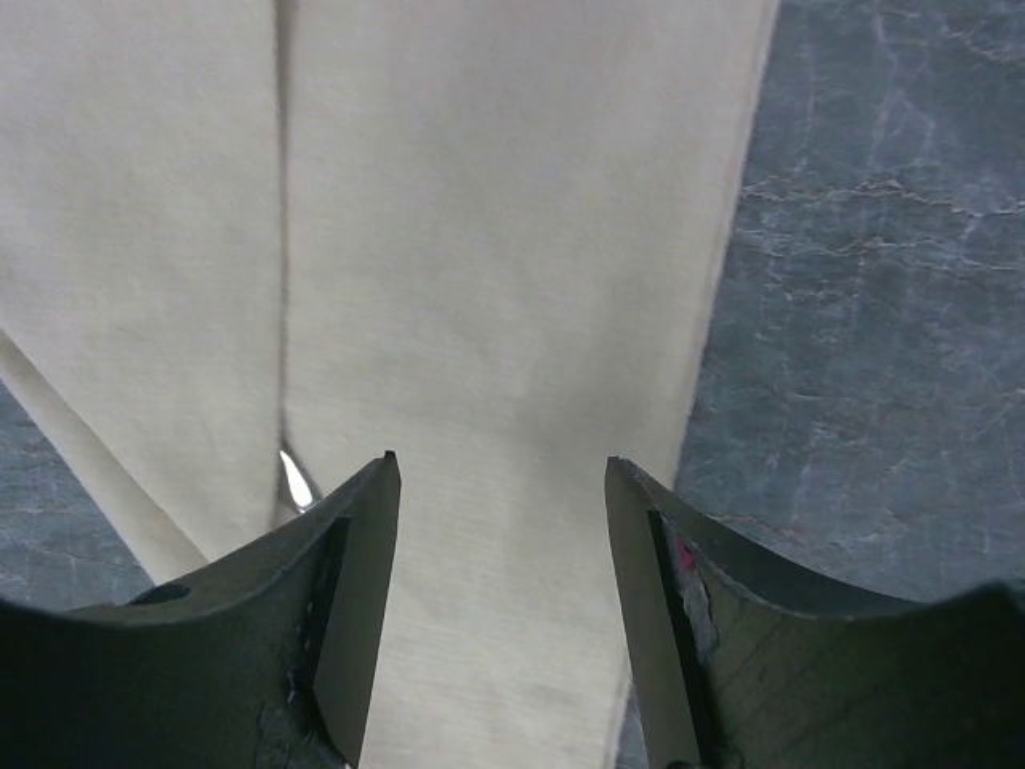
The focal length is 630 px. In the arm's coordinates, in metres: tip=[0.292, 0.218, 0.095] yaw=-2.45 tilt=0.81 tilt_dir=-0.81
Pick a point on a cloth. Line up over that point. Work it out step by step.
Cloth: pixel (422, 231)
Spot straight below the gripper: (518, 431)
Gap right in the picture ≈ -0.034 m
Gap up in the picture ≈ 0.071 m
Picture right, in the arm's axes = (cos(yaw), sin(yaw)) = (cos(-2.45), sin(-2.45)) = (-0.770, -0.638)
Picture up, in the arm's axes = (-sin(yaw), cos(yaw)) = (0.638, -0.770)
Move = gap right × picture right + gap up × picture up = -0.034 × (-0.770, -0.638) + 0.071 × (0.638, -0.770) = (0.071, -0.033) m
New position = tip + move = (0.292, 0.218) + (0.071, -0.033) = (0.363, 0.185) m
Distance to move = √(0.071² + (-0.033)²) = 0.078 m
Lined up before the move (within 0.02 m)? 0.078 ≥ 0.02, so no
